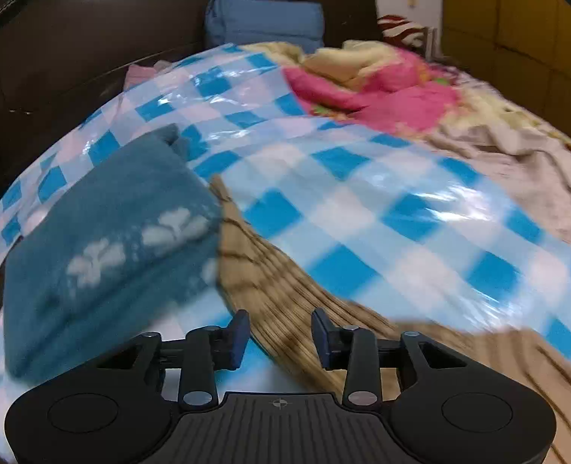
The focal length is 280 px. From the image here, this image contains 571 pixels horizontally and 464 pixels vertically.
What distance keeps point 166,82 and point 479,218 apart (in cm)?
53.3

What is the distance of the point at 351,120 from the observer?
0.48 meters

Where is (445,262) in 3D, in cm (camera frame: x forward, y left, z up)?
(24.6, -15.9, -2.8)

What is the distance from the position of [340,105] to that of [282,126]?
191 mm

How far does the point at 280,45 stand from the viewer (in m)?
0.55

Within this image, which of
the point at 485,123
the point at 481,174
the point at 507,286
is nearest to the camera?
the point at 507,286

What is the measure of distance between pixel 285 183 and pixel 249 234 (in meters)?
0.09

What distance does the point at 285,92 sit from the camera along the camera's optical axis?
1.644 feet

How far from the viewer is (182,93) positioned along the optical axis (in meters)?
0.43

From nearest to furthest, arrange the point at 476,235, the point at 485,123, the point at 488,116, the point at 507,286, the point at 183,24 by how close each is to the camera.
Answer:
the point at 507,286, the point at 476,235, the point at 485,123, the point at 488,116, the point at 183,24

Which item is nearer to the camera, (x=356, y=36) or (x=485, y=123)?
(x=485, y=123)

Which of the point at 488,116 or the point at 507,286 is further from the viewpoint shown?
the point at 488,116

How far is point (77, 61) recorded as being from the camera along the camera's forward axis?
1.516 ft

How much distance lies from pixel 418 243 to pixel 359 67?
46.8cm

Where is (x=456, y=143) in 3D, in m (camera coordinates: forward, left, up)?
(0.446, -0.325, 0.173)

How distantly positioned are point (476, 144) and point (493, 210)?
24.3 cm

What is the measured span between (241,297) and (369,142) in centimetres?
27.8

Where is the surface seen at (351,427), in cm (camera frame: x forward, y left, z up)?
(4.6, -1.4, -3.9)

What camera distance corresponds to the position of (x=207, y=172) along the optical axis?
34.8cm

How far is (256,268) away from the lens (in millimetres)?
245

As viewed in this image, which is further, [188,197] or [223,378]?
[188,197]

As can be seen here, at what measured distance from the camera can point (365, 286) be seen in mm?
241

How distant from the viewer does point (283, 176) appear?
333 millimetres
